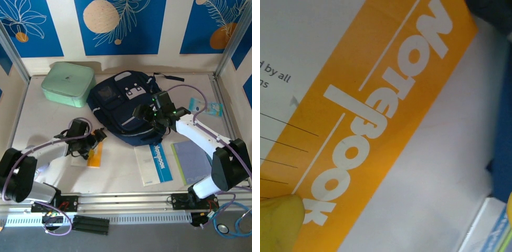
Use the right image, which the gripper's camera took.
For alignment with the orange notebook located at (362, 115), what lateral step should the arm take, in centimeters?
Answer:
left: 1.8cm
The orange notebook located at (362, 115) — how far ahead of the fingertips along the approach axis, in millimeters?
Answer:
17mm
